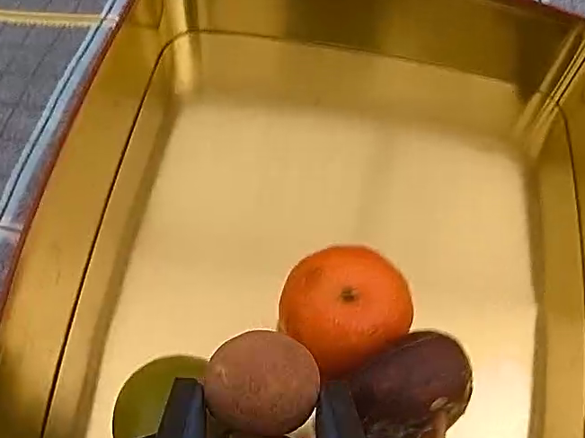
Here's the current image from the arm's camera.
Question: Approaching the green fruit located at column 146, row 398 to sweep it over to the orange mandarin located at column 343, row 305: come at it from the left or right, in camera terms?
Answer: left

Question: If I put my fingers on the left side of the dark wrinkled fruit located at column 412, row 389, from the camera's view, are they between the dark wrinkled fruit located at column 412, row 389 and the round brown fruit located at column 262, row 382?
Answer: yes

Question: If you slide a card upward over the picture from the bottom, which of the orange mandarin located at column 343, row 305 or the dark wrinkled fruit located at column 412, row 389 disappears later?
Answer: the orange mandarin

Question: Would the green fruit located at column 146, row 398 have to shift left in the image to move horizontally toward the dark wrinkled fruit located at column 412, row 389?
Answer: no

